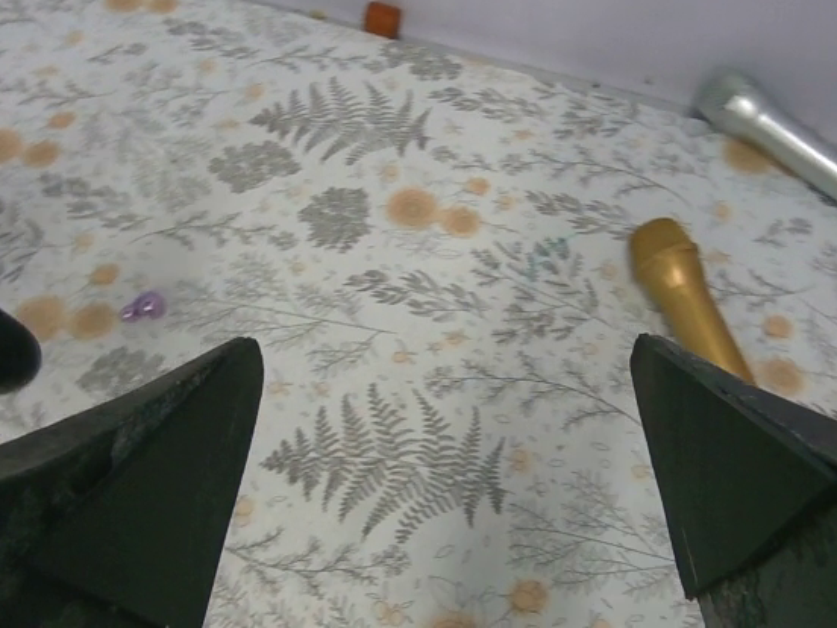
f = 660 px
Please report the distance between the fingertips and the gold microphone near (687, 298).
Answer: 348 mm.
